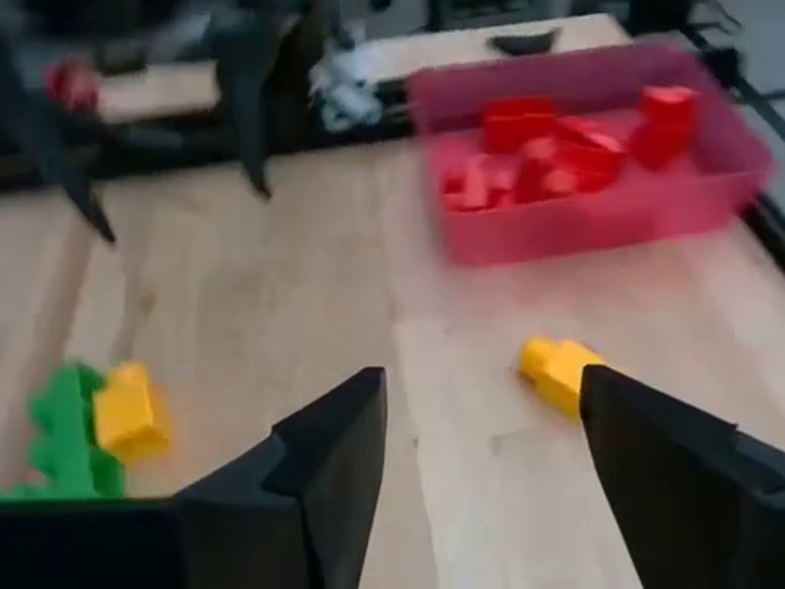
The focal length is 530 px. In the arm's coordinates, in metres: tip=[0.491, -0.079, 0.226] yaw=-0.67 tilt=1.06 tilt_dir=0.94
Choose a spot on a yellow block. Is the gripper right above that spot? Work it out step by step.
Yellow block: pixel (560, 368)
Spot straight below the gripper: below the picture
Error right in the picture ≈ 0.054 m
Error up in the picture ≈ 0.120 m
Picture right, in the arm's axes = (cos(yaw), sin(yaw)) = (cos(-0.67), sin(-0.67)) = (0.784, -0.621)
Picture up, in the arm's axes = (-sin(yaw), cos(yaw)) = (0.621, 0.784)
Move = error right · picture right + error up · picture up = 0.054 · (0.784, -0.621) + 0.120 · (0.621, 0.784) = (0.117, 0.061) m
Goal = tip + move = (0.491, -0.079) + (0.117, 0.061) = (0.608, -0.018) m
Length of the move = √(0.117² + 0.061²) = 0.132 m
Lined up (within 0.02 m)? 0.132 ≥ 0.02, so no
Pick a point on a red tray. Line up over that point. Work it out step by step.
Red tray: pixel (589, 148)
Spot straight below the gripper: below the picture
Error right in the picture ≈ 0.111 m
Error up in the picture ≈ 0.339 m
Picture right, in the arm's axes = (cos(yaw), sin(yaw)) = (cos(-0.67), sin(-0.67)) = (0.784, -0.621)
Picture up, in the arm's axes = (-sin(yaw), cos(yaw)) = (0.621, 0.784)
Move = error right · picture right + error up · picture up = 0.111 · (0.784, -0.621) + 0.339 · (0.621, 0.784) = (0.298, 0.197) m
Goal = tip + move = (0.491, -0.079) + (0.298, 0.197) = (0.789, 0.118) m
Length of the move = √(0.298² + 0.197²) = 0.357 m
Lined up already (within 0.02 m)? 0.357 ≥ 0.02, so no
